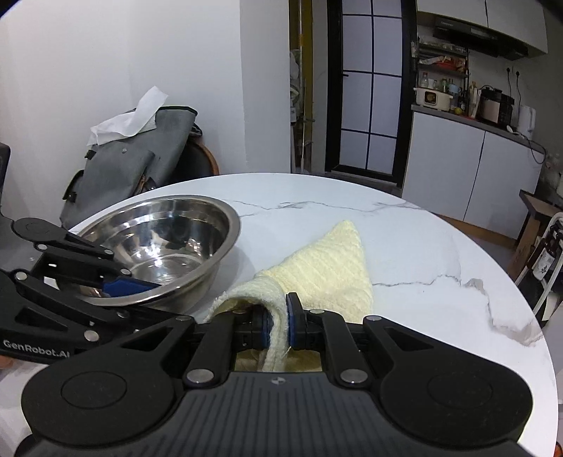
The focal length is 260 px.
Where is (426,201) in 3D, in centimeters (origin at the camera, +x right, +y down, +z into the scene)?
(104.7, -26.6, 162.9)

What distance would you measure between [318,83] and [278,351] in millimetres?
2441

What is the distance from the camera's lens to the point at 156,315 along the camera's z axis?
0.14 meters

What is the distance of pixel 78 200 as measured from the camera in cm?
53.5

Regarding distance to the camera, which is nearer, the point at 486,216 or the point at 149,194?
the point at 149,194

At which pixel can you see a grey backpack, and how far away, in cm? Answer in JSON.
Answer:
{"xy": [130, 172], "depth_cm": 49.7}

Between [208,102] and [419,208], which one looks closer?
[419,208]

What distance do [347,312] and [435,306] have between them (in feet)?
0.31

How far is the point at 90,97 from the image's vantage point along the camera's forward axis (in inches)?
22.36

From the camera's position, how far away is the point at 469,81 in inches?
51.38

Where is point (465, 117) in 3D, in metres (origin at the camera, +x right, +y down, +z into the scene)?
(1.175, -0.765, 1.200)

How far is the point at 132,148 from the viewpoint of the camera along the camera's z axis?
516 mm

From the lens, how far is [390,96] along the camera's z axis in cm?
185.1

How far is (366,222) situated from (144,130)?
0.56 metres

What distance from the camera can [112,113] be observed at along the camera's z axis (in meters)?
0.65

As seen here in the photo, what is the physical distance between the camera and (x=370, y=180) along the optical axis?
229.6 centimetres

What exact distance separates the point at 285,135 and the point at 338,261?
66.1 centimetres

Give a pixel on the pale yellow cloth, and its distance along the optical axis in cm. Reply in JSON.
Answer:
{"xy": [327, 270], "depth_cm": 18.9}

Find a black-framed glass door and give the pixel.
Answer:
(365, 88)

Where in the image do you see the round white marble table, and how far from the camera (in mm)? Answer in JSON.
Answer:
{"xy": [405, 238], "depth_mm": 264}

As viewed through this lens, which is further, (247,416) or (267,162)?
(267,162)
